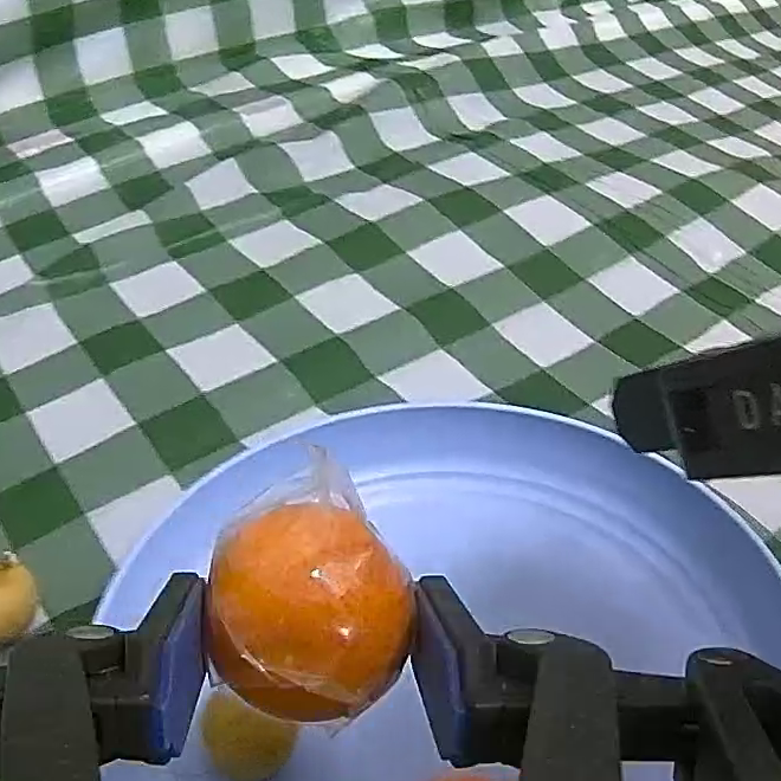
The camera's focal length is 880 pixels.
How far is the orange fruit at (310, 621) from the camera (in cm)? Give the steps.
True span ≈ 3.6 cm
Endpoints: (310, 503), (310, 721)
Span in the image = 721 - 503 = 218 px
Depth = focal length * true span / span in the image = 880 * 3.6 / 218 = 14.5 cm
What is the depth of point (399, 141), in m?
0.492
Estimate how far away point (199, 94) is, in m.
0.536
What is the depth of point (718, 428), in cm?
11.8
